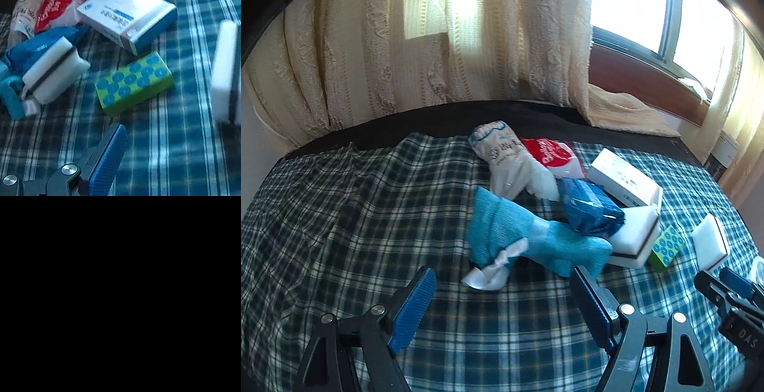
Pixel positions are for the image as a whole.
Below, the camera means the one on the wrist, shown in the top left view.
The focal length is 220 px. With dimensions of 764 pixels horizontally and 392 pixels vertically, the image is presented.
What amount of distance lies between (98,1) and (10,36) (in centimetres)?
12.1

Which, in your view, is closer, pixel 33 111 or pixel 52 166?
pixel 52 166

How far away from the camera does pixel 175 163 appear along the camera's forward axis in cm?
13.9

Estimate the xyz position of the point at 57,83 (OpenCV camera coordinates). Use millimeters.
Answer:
(-51, -10, 169)

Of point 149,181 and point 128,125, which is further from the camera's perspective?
point 128,125

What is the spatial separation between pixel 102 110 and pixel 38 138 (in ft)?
0.23

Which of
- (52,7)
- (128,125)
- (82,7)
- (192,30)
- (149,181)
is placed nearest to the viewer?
(149,181)

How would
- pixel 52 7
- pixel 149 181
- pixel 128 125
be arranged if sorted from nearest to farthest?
pixel 149 181 < pixel 128 125 < pixel 52 7

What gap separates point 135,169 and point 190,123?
0.05m

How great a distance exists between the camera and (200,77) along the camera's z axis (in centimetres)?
16.4

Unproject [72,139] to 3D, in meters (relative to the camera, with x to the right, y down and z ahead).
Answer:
(-0.041, 0.034, 0.178)

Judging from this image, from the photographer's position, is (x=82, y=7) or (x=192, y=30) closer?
(x=192, y=30)

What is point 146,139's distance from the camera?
155mm

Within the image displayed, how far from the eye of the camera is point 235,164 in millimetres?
122

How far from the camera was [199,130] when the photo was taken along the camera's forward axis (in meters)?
0.14

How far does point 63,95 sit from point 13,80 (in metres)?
0.05

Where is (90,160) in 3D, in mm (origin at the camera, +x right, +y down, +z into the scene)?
(-14, 27, 93)

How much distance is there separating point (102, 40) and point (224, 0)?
142 millimetres

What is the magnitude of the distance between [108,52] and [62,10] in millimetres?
99

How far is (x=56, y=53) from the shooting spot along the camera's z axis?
0.17 m

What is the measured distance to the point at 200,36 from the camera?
0.614 feet

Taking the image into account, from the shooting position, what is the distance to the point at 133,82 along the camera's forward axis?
0.551 ft

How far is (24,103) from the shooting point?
19.5 cm
